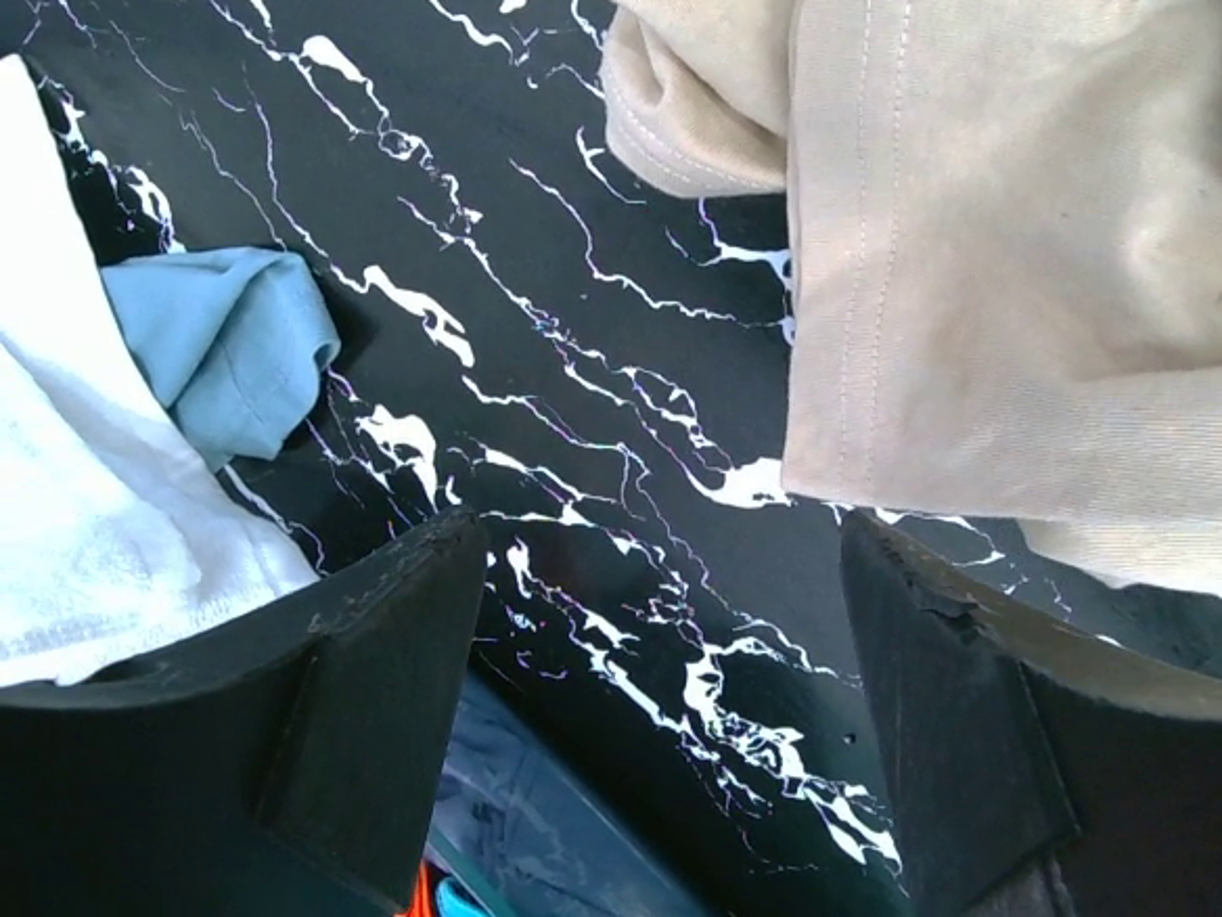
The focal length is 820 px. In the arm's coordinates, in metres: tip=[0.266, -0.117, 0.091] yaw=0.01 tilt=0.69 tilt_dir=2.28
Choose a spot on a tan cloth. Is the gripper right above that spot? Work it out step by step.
Tan cloth: at (1068, 252)
Spot straight below the gripper: (811, 401)
Error right in the image ≈ 0.056 m
Error up in the image ≈ 0.049 m
Image right, in the arm's axes = (cos(yaw), sin(yaw)) = (cos(0.01), sin(0.01)) = (1.000, 0.010)
Image up, in the arm's axes = (-sin(yaw), cos(yaw)) = (-0.010, 1.000)
Move = error right * image right + error up * image up = 0.056 * (1.000, 0.010) + 0.049 * (-0.010, 1.000) = (0.056, 0.050) m
New position = tip + move = (0.266, -0.117) + (0.056, 0.050) = (0.322, -0.067) m
Length of the move = sqrt(0.056^2 + 0.050^2) = 0.075 m
Lined up (within 0.02 m)? 0.075 >= 0.02, so no
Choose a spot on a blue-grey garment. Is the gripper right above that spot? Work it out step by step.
Blue-grey garment: at (231, 329)
Spot straight below the gripper: (811, 401)
Error right in the image ≈ -0.229 m
Error up in the image ≈ -0.007 m (measured parallel to the ground, though from here the point appears above the landing spot)
Image right, in the arm's axes = (cos(yaw), sin(yaw)) = (cos(0.01), sin(0.01)) = (1.000, 0.010)
Image up, in the arm's axes = (-sin(yaw), cos(yaw)) = (-0.010, 1.000)
Move = error right * image right + error up * image up = -0.229 * (1.000, 0.010) + (-0.007) * (-0.010, 1.000) = (-0.229, -0.009) m
New position = tip + move = (0.266, -0.117) + (-0.229, -0.009) = (0.037, -0.126) m
Length of the move = sqrt((-0.229)^2 + (-0.009)^2) = 0.229 m
Lined up (within 0.02 m)? 0.229 >= 0.02, so no
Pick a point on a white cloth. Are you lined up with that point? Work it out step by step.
White cloth: at (128, 551)
Spot straight below the gripper: (811, 401)
Error right in the image ≈ -0.185 m
Error up in the image ≈ -0.054 m
Image right, in the arm's axes = (cos(yaw), sin(yaw)) = (cos(0.01), sin(0.01)) = (1.000, 0.010)
Image up, in the arm's axes = (-sin(yaw), cos(yaw)) = (-0.010, 1.000)
Move = error right * image right + error up * image up = -0.185 * (1.000, 0.010) + (-0.054) * (-0.010, 1.000) = (-0.184, -0.056) m
New position = tip + move = (0.266, -0.117) + (-0.184, -0.056) = (0.082, -0.173) m
Length of the move = sqrt((-0.184)^2 + (-0.056)^2) = 0.192 m
Lined up (within 0.02 m)? 0.192 >= 0.02, so no
